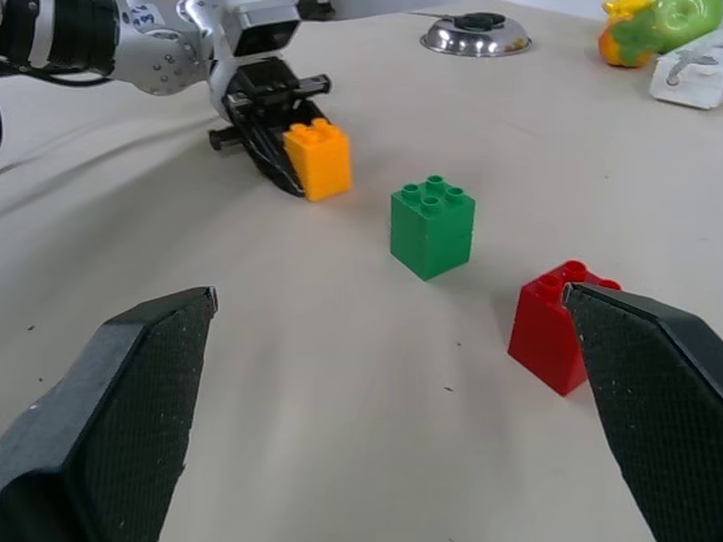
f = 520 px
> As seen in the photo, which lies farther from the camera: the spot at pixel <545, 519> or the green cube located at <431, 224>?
the green cube located at <431, 224>
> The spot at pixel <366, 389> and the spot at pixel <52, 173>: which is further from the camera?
the spot at pixel <52, 173>
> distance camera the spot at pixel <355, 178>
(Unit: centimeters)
~36.3 centimeters
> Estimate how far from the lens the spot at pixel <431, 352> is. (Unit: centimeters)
~23.0 centimeters
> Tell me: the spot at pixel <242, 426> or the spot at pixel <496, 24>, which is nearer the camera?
the spot at pixel <242, 426>
